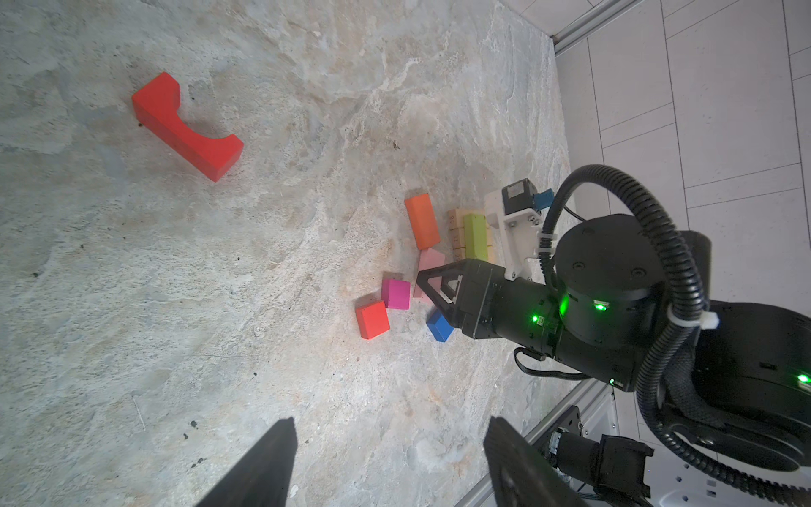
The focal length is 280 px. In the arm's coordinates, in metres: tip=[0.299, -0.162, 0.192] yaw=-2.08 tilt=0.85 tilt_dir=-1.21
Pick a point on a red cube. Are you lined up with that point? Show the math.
Red cube: at (373, 319)
Where the gripper would land if lowered vertically: (258, 361)
Gap right in the image ≈ 0.104 m
Gap up in the image ≈ 0.031 m
Image right, in the arm's axes = (cos(yaw), sin(yaw)) = (cos(-2.08), sin(-2.08)) = (-0.487, -0.873)
Image up, in the arm's axes = (-sin(yaw), cos(yaw)) = (0.873, -0.487)
Move = gap right * image right + gap up * image up = 0.104 * (-0.487, -0.873) + 0.031 * (0.873, -0.487) = (-0.024, -0.106) m
Goal = tip + move = (0.299, -0.162) + (-0.024, -0.106) = (0.275, -0.268) m
Distance to move = sqrt((-0.024)^2 + (-0.106)^2) = 0.109 m
Lined up (within 0.02 m)? 0.109 >= 0.02, so no
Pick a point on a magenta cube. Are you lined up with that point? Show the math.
Magenta cube: at (395, 294)
Where the gripper would land if lowered vertically: (258, 361)
Gap right in the image ≈ 0.132 m
Gap up in the image ≈ 0.057 m
Image right, in the arm's axes = (cos(yaw), sin(yaw)) = (cos(-2.08), sin(-2.08)) = (-0.487, -0.873)
Image up, in the arm's axes = (-sin(yaw), cos(yaw)) = (0.873, -0.487)
Move = gap right * image right + gap up * image up = 0.132 * (-0.487, -0.873) + 0.057 * (0.873, -0.487) = (-0.015, -0.143) m
Goal = tip + move = (0.299, -0.162) + (-0.015, -0.143) = (0.284, -0.305) m
Distance to move = sqrt((-0.015)^2 + (-0.143)^2) = 0.144 m
Lined up (within 0.02 m)? 0.144 >= 0.02, so no
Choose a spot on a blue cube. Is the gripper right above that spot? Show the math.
Blue cube: at (437, 328)
Where the gripper would land if lowered vertically: (258, 361)
Gap right in the image ≈ 0.200 m
Gap up in the image ≈ 0.020 m
Image right, in the arm's axes = (cos(yaw), sin(yaw)) = (cos(-2.08), sin(-2.08)) = (-0.487, -0.873)
Image up, in the arm's axes = (-sin(yaw), cos(yaw)) = (0.873, -0.487)
Move = gap right * image right + gap up * image up = 0.200 * (-0.487, -0.873) + 0.020 * (0.873, -0.487) = (-0.080, -0.184) m
Goal = tip + move = (0.299, -0.162) + (-0.080, -0.184) = (0.219, -0.346) m
Distance to move = sqrt((-0.080)^2 + (-0.184)^2) = 0.201 m
Lined up (within 0.02 m)? 0.201 >= 0.02, so no
